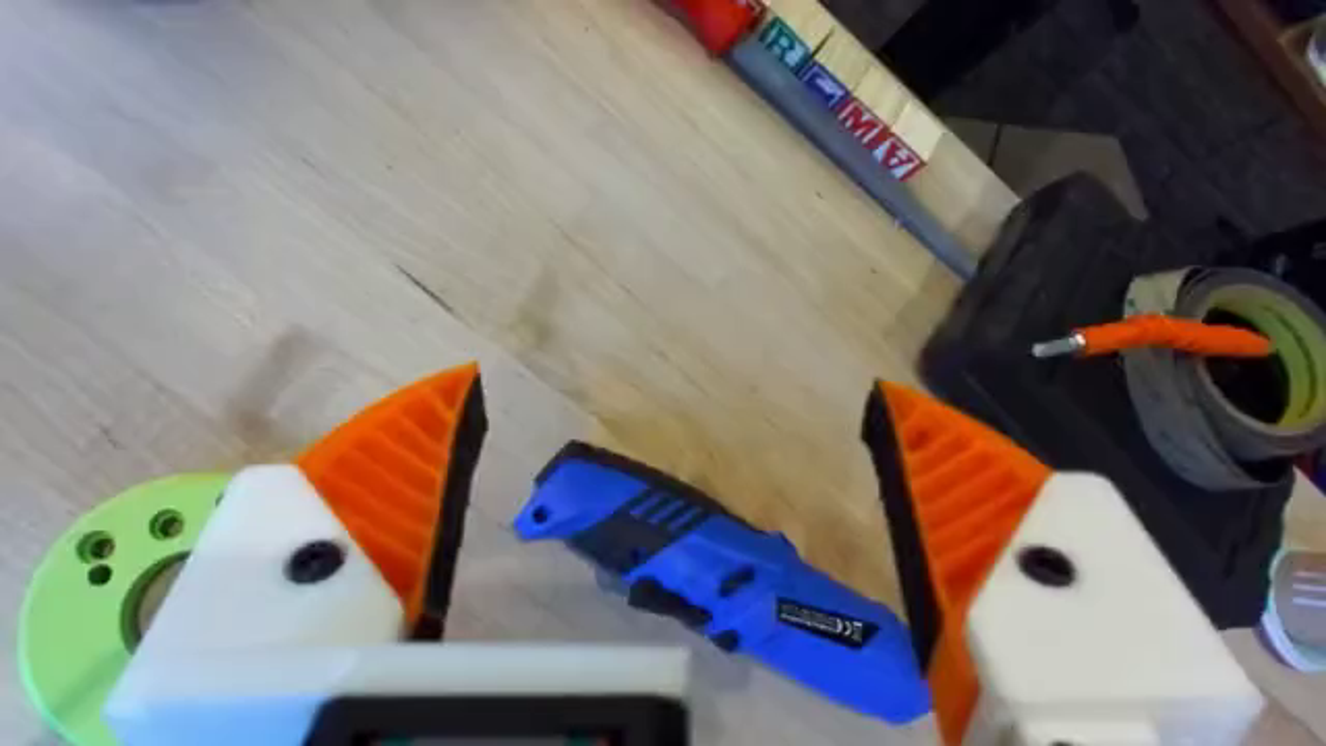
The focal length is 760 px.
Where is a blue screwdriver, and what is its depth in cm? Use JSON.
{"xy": [713, 581], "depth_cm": 30.2}
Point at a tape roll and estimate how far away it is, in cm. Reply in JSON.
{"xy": [1223, 374], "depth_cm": 42.0}
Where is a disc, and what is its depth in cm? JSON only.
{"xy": [104, 591], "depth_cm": 23.6}
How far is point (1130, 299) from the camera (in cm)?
42.4
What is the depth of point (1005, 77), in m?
2.05
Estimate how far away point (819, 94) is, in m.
0.44
